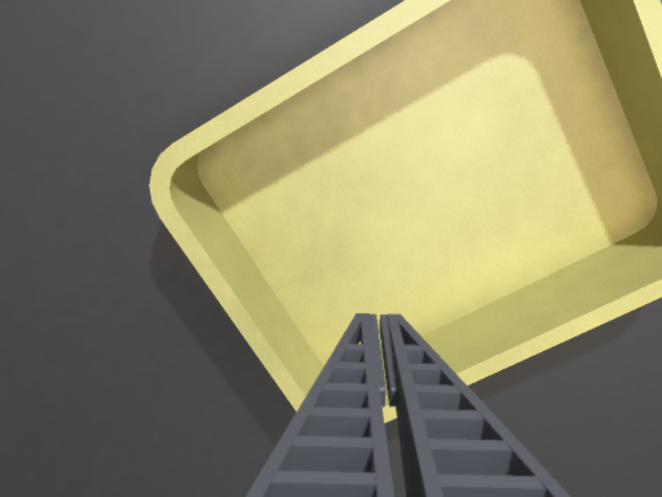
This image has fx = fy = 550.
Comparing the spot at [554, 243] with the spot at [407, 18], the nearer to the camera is the spot at [407, 18].
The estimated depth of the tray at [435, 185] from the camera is 191 millimeters.
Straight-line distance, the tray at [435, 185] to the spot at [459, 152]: 14 millimeters.
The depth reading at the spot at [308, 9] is 176 millimeters.
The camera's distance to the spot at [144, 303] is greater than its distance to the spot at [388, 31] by 68 millimeters.
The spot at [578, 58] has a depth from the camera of 176 millimeters.
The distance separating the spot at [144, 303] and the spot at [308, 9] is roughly 122 millimeters.
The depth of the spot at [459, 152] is 187 millimeters.
